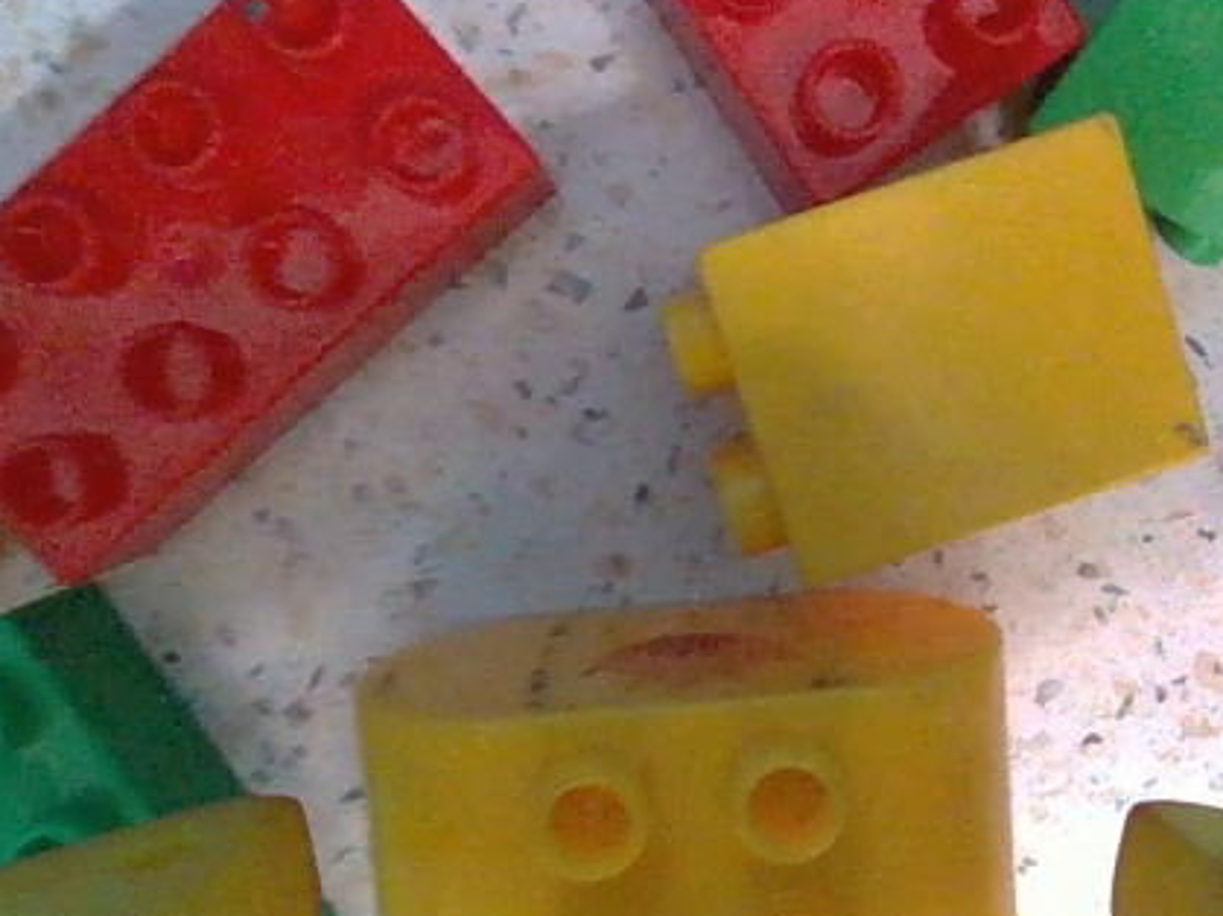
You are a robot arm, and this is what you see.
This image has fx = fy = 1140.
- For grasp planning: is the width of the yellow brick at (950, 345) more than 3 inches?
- Nope
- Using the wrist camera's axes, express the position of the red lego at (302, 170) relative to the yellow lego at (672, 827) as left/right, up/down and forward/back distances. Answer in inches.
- Left 1.4 inches, then up 2.3 inches, then forward 0.6 inches
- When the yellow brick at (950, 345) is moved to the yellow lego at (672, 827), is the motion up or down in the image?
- Down
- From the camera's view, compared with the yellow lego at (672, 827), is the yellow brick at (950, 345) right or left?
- Right
